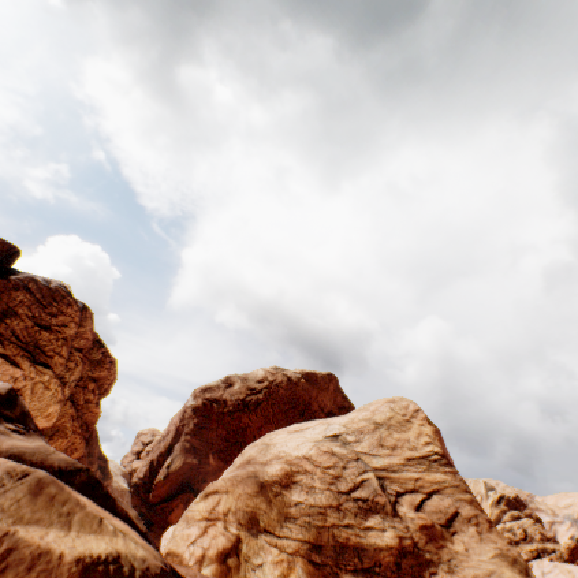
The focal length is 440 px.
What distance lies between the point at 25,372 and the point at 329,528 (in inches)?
810

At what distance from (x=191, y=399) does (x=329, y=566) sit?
3147cm

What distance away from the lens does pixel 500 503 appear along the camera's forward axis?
75.3 metres

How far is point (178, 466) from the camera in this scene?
47028 millimetres

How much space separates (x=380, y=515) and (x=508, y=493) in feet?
212

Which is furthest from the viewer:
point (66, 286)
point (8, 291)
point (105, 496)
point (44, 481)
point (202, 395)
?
point (202, 395)

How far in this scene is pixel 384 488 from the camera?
1151 inches

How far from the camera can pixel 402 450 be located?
112 feet

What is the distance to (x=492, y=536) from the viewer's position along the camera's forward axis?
2780 centimetres

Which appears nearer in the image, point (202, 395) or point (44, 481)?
point (44, 481)

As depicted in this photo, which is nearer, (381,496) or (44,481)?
(44,481)

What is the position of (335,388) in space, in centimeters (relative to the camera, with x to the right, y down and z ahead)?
(646, 1450, 6154)

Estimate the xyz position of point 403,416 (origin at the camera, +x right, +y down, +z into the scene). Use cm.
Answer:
(994, 1133, 3805)

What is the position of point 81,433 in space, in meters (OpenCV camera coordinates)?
(-15.51, 10.97, 31.58)

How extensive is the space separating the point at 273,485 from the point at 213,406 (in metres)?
24.5

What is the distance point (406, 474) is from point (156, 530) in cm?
3282

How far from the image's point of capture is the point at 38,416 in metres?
25.4

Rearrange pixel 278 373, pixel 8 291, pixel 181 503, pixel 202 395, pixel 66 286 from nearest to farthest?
pixel 8 291 < pixel 66 286 < pixel 181 503 < pixel 202 395 < pixel 278 373

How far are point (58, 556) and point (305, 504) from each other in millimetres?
27273

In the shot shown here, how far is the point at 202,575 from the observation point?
6.63 m

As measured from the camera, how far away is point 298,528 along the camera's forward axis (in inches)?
1036

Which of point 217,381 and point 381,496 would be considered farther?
point 217,381

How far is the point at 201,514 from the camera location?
28.1 metres
